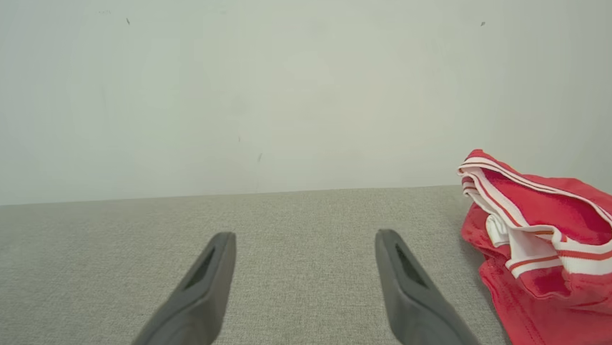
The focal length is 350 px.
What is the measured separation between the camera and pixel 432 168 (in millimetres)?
650

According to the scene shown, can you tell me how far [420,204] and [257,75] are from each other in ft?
1.191

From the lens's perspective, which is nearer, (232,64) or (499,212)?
(499,212)

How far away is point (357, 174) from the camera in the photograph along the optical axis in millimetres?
664

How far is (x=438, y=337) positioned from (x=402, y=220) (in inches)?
12.41

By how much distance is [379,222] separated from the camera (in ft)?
1.223

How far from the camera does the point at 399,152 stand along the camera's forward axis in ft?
2.119

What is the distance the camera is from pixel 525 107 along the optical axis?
0.606 metres

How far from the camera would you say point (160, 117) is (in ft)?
2.165

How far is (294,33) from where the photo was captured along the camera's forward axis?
602 mm

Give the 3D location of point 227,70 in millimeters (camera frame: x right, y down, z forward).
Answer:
(-131, -169, 628)

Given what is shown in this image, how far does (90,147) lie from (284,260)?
21.87 inches

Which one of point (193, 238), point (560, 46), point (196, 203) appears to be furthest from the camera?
point (560, 46)

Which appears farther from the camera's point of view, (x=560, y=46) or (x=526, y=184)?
(x=560, y=46)

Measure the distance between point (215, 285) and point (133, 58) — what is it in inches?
25.48

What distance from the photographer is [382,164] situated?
2.148 feet

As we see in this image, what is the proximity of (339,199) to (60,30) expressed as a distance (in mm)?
560

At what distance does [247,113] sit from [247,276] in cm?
40.5

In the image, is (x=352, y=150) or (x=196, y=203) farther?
(x=352, y=150)

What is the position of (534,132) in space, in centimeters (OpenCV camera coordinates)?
(40.4, -7.2, 61.7)

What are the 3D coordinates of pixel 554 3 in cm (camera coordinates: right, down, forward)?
(38.4, -26.0, 56.0)

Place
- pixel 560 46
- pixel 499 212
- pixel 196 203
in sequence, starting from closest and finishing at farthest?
pixel 499 212, pixel 196 203, pixel 560 46

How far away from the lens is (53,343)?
0.794 feet
